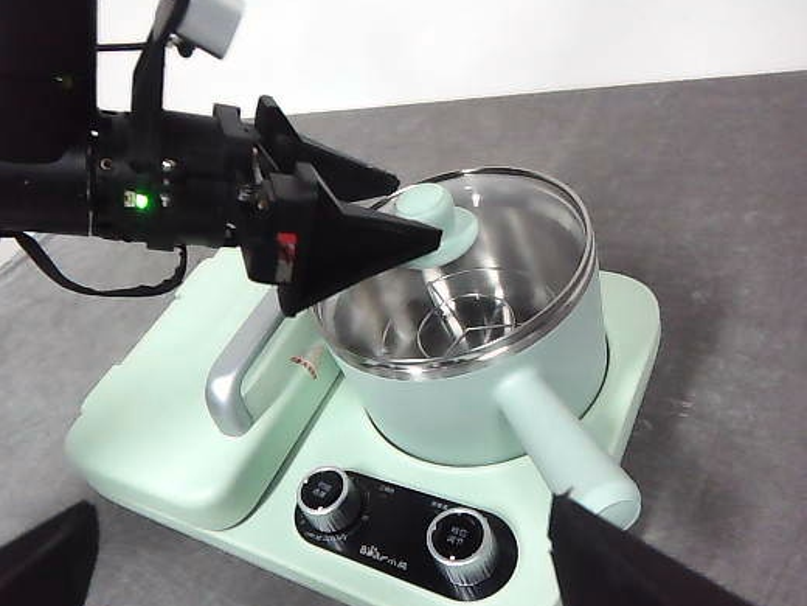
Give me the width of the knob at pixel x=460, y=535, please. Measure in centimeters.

3.2 cm.

